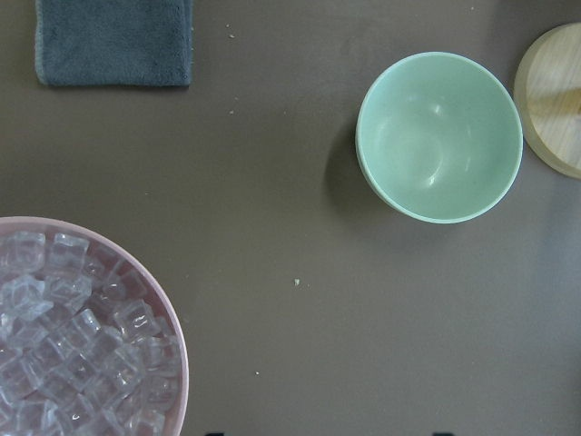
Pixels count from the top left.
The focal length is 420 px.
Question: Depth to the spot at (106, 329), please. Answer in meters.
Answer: roughly 0.296 m

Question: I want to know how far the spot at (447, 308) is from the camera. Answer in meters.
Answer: roughly 0.376 m

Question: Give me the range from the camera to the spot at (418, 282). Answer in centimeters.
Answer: roughly 37.5 cm

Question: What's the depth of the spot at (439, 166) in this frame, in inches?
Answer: roughly 14.6 in

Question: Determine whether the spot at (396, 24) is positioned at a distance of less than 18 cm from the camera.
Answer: no

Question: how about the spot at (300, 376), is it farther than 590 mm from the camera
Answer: no

